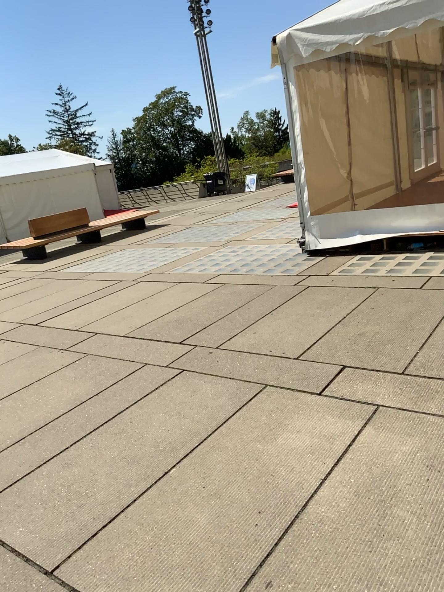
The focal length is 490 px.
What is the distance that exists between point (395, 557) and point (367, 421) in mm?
943

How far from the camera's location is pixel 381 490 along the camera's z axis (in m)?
2.13

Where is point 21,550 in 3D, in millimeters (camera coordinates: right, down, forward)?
(-871, 1136, 2141)

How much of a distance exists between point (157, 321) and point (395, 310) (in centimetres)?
228

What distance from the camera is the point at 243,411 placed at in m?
2.99

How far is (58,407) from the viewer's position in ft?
11.3

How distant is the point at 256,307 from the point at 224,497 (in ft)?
8.91

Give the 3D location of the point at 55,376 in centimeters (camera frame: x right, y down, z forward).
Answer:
(-133, 71, 397)

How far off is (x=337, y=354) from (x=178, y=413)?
1.25 m

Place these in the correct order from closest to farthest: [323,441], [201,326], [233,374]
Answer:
1. [323,441]
2. [233,374]
3. [201,326]

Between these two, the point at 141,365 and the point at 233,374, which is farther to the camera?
the point at 141,365

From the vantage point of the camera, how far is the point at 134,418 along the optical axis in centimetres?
311

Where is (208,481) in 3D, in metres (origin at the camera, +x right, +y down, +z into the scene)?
(-0.06, 0.93, 2.39)

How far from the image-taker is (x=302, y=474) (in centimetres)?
233

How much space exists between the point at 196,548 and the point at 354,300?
10.1 feet

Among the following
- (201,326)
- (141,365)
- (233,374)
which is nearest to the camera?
(233,374)

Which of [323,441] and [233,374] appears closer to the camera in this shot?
[323,441]

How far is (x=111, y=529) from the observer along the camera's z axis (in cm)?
217

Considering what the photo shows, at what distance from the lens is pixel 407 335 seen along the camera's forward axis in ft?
12.1

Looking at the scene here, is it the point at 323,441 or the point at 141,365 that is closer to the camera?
the point at 323,441

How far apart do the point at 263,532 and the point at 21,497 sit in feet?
4.23

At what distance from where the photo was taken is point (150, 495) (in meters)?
2.36

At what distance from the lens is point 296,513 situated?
209 cm
